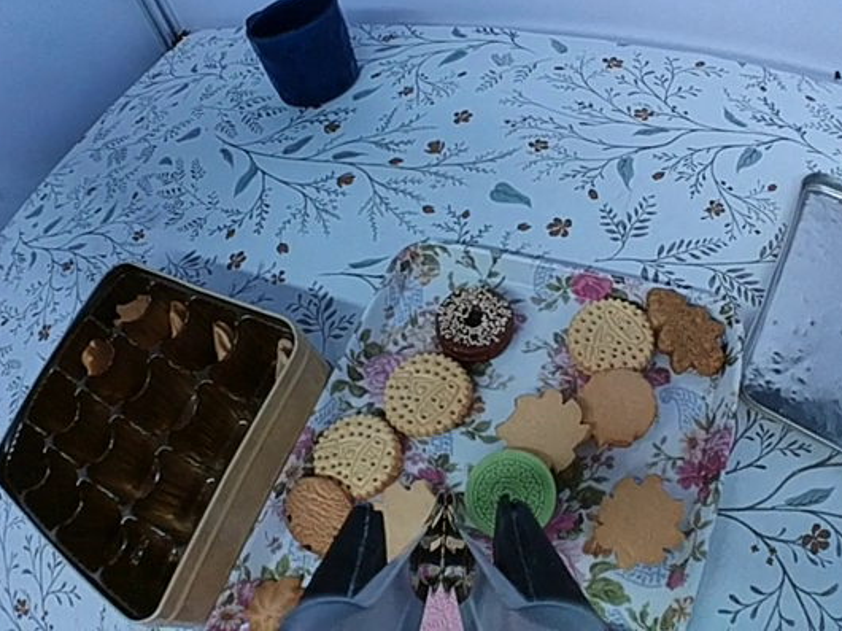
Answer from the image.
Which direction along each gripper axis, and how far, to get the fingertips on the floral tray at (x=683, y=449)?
Right 4.9 in, down 4.2 in, forward 4.3 in
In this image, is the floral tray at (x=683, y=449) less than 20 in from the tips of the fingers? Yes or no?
Yes
